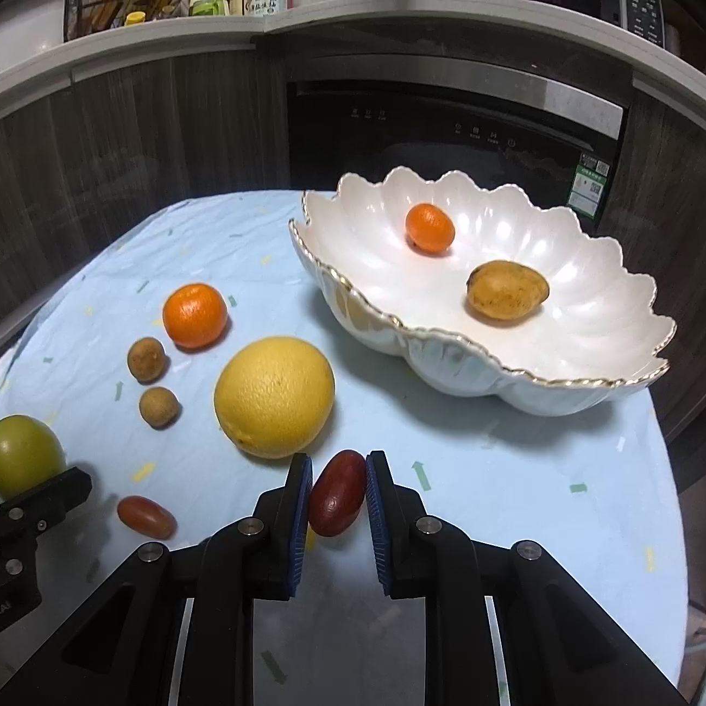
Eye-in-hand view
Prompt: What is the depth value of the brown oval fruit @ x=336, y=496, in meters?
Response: 0.105 m

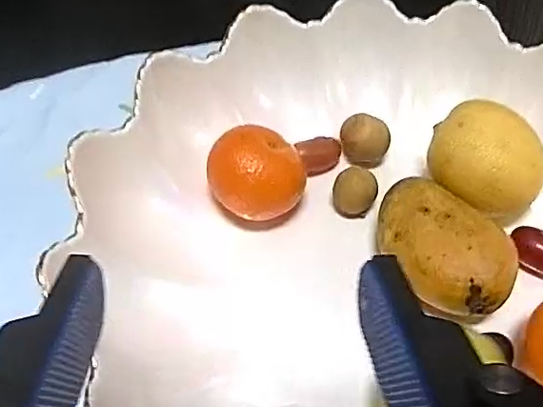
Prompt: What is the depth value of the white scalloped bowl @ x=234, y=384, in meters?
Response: 0.219 m

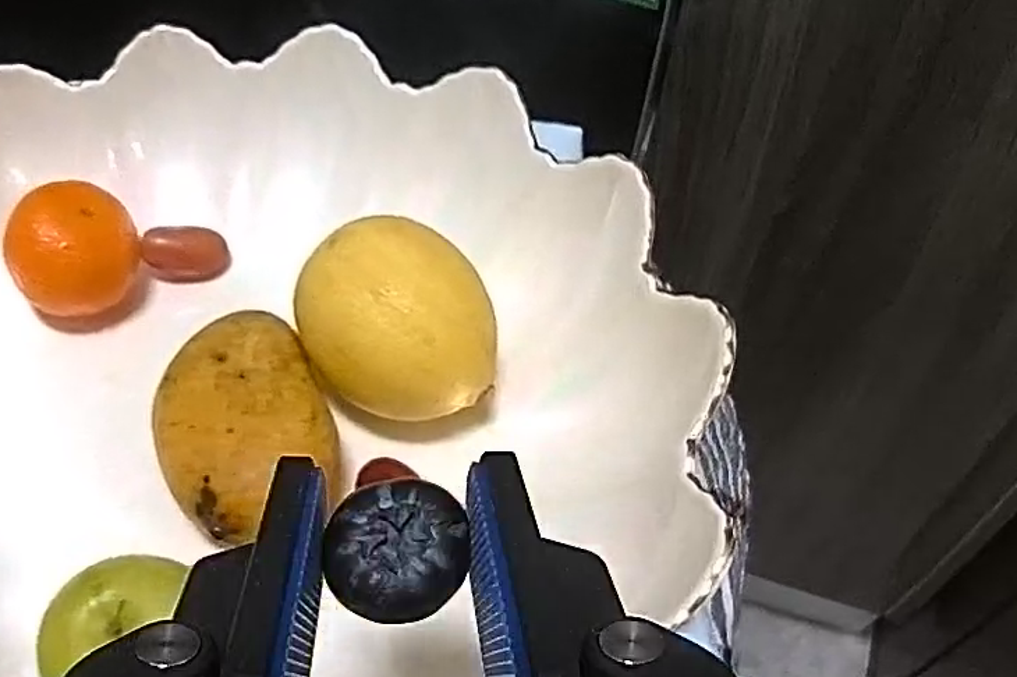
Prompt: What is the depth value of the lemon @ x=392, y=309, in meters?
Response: 0.223 m

